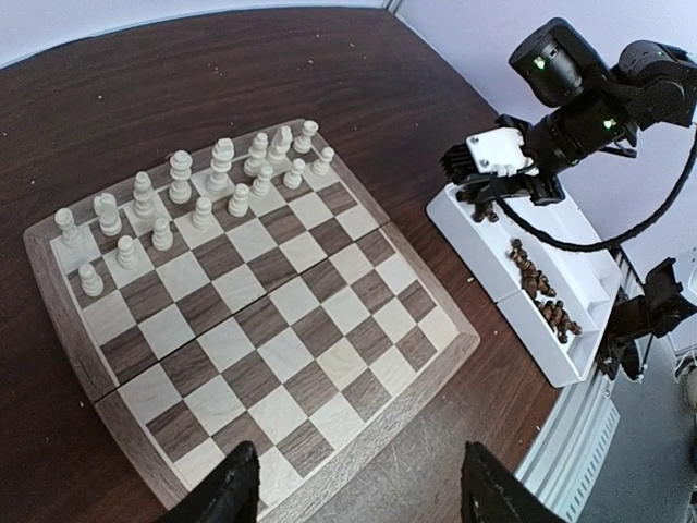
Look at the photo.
Looking down the gripper's axis, the fingertips are behind the pawn @ [90, 280] by 11.0 cm.
To center on the board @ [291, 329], the arm must translate left.
To line the gripper up with the pawn @ [90, 280], it needs to move 17.5 cm to the left.
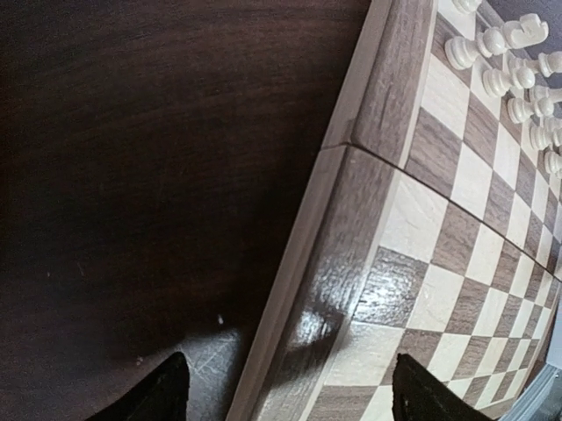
Looking down the gripper's axis, the fingertips are behind the pawn @ [498, 82] by 7.2 cm.
To center on the pawn @ [498, 82], the arm must translate right.
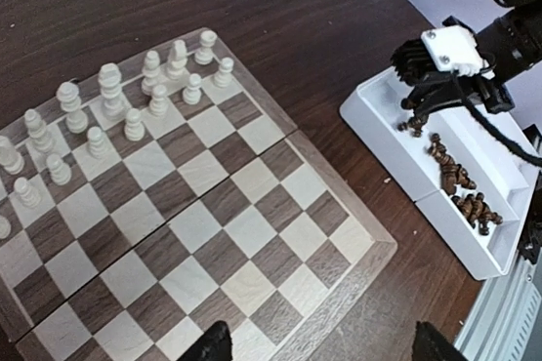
Looking down the gripper's axis, the fingertips are behind the pawn @ [190, 94] by 18.9 cm.
To center on the pawn @ [190, 94], the arm must translate left.
